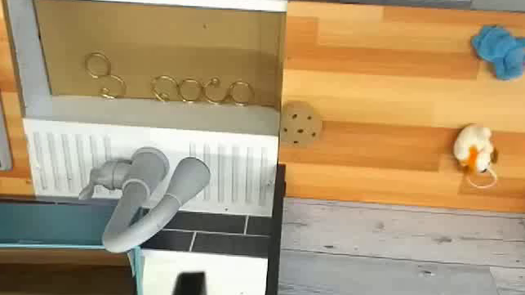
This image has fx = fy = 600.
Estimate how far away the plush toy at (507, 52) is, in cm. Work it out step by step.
Real size ≈ 7.0 cm
Edge pixels: (482, 27), (524, 68)
Apparent size = √((524 − 482)² + (68 − 27)²) = 59 px
Distance = focal length × real size ÷ apparent size = 600 × 7.0 ÷ 59 = 71.2 cm
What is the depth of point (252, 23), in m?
0.77
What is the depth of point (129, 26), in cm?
78.9
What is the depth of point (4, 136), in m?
0.82
